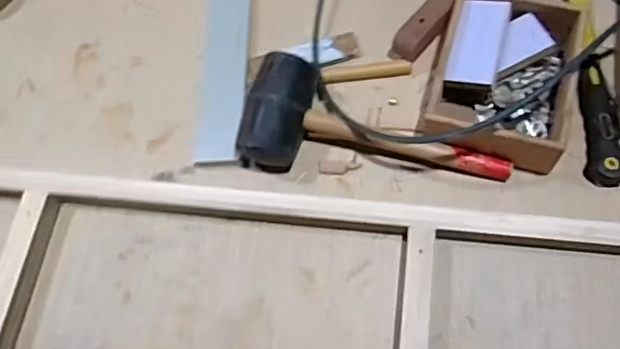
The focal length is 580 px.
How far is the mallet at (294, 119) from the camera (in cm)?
74.5
